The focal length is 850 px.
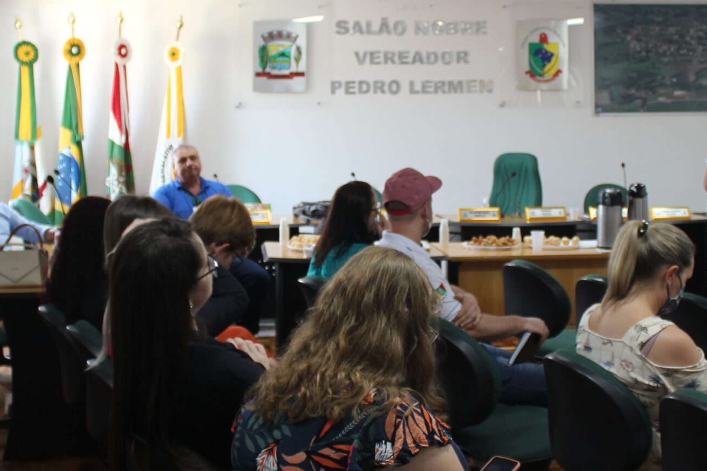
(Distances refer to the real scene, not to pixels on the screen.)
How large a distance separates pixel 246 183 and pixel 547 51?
3346mm

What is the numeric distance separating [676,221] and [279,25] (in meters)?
4.31

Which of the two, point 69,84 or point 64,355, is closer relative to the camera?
point 64,355

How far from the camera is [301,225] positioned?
609cm

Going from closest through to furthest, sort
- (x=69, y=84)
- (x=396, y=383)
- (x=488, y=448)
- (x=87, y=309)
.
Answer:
1. (x=396, y=383)
2. (x=488, y=448)
3. (x=87, y=309)
4. (x=69, y=84)

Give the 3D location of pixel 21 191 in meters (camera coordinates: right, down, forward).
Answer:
(-2.97, -0.40, 7.68)

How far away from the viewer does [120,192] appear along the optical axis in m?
7.91

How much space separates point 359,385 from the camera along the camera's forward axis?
1.54 metres

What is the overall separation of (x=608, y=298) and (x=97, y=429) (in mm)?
1586

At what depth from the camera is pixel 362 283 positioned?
1688 mm

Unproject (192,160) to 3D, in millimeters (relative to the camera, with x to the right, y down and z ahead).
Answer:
(-1094, -517, 5817)

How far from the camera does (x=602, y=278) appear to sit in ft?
10.8

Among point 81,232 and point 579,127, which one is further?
point 579,127

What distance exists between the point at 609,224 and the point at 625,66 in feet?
13.5

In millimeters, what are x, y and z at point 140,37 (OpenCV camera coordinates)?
(-2056, -1918, 8203)

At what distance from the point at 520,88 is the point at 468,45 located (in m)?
0.69

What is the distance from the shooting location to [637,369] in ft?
7.32

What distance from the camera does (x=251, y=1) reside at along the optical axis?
8297 millimetres

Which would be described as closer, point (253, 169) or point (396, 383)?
point (396, 383)

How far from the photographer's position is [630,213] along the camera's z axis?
5533mm

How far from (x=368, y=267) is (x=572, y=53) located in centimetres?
750

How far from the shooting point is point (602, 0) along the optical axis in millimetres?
8520

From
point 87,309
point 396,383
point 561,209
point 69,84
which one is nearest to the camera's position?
point 396,383
